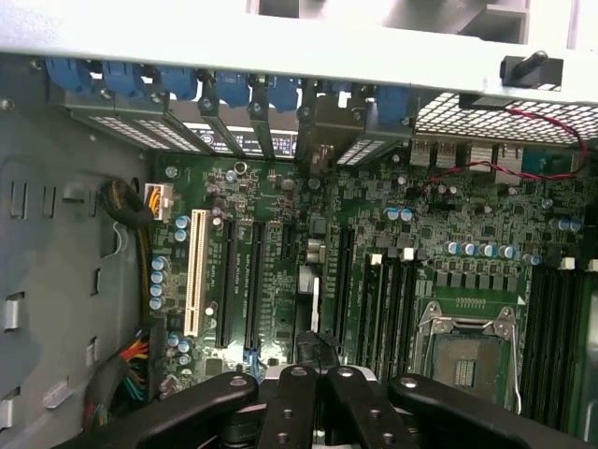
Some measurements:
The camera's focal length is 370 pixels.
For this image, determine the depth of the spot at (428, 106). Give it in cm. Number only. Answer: 17.7
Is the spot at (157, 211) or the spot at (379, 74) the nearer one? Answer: spot at (379, 74)
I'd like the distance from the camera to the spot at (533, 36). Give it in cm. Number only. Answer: 28.5
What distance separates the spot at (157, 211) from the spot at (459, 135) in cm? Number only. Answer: 19.4
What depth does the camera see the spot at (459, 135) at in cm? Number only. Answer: 22.5
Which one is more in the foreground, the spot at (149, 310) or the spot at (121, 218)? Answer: spot at (121, 218)
